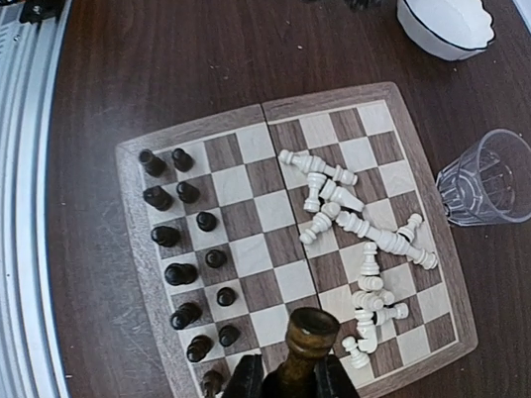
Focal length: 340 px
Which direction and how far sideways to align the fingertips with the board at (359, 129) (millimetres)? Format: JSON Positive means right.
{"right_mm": 69}

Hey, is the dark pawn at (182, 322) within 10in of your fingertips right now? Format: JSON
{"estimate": true}

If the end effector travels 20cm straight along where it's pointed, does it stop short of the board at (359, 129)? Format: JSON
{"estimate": true}

